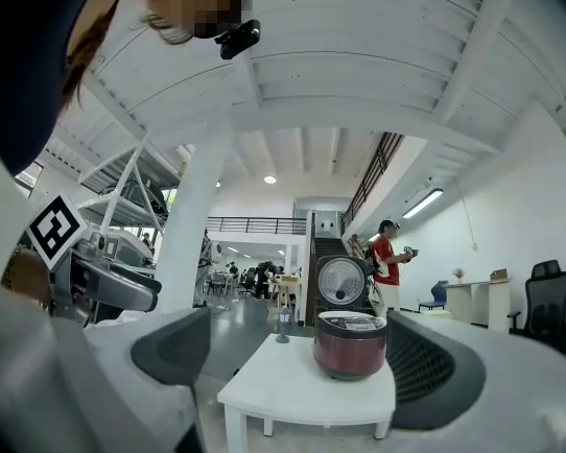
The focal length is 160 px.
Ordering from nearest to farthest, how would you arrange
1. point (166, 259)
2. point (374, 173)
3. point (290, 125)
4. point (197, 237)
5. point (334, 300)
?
1. point (334, 300)
2. point (166, 259)
3. point (197, 237)
4. point (290, 125)
5. point (374, 173)

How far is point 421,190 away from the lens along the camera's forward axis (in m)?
2.486

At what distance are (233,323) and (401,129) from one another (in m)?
3.708

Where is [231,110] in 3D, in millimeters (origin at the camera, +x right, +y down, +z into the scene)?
(-620, -1370, 1595)

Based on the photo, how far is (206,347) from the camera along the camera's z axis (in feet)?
0.219

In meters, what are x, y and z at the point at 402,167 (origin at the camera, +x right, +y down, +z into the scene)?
(1.791, -0.918, 1.946)

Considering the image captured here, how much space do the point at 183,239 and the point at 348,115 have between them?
1.925 metres

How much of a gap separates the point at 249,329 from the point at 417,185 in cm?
396.8

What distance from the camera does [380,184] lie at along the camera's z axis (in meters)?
2.771

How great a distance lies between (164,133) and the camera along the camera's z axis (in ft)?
5.973

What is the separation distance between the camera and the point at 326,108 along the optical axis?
1403 mm

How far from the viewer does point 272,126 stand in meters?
1.615

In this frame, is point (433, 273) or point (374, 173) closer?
point (433, 273)

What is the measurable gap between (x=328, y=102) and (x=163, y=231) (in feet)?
6.646

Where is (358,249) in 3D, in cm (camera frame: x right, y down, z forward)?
(227.7, 70.0, 439.7)

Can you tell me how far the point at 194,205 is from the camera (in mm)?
1232

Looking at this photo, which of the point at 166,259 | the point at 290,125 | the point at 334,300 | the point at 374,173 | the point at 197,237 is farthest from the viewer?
the point at 374,173

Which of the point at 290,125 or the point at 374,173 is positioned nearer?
the point at 290,125

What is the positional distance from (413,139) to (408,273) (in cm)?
322.5

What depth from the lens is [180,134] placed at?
1.752 m

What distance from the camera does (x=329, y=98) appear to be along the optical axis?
4.653ft

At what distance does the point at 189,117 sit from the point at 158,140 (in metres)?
0.620

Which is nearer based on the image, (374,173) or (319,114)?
(319,114)
